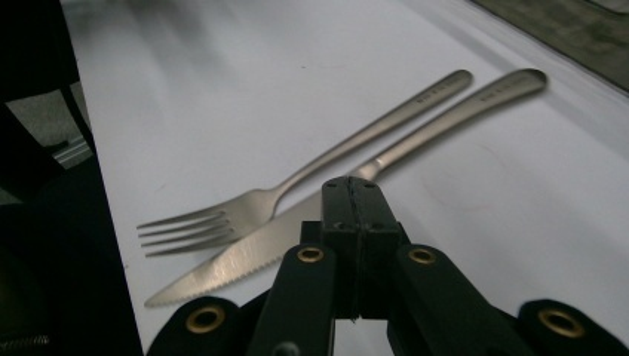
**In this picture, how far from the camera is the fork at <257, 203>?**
167 millimetres.

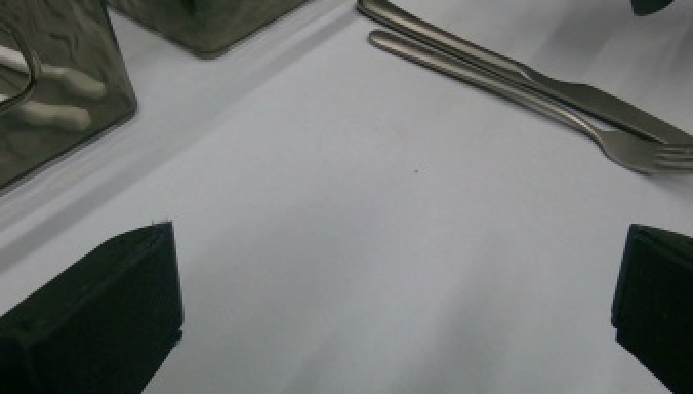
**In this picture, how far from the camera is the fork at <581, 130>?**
216 millimetres.

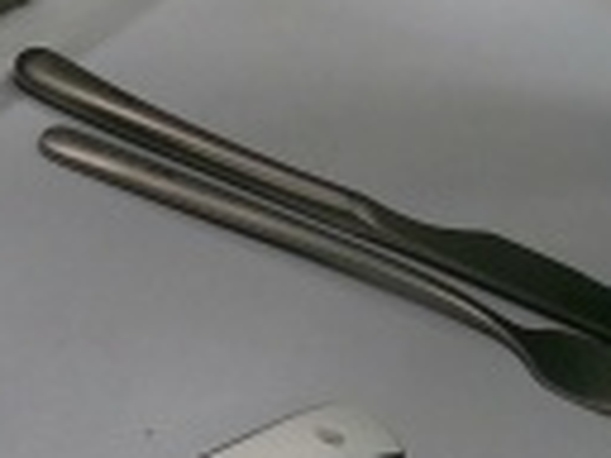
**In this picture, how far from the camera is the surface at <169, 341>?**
229 millimetres.

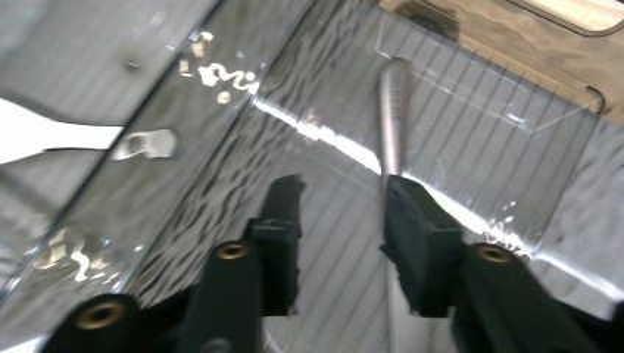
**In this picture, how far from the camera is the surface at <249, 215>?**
178 millimetres.

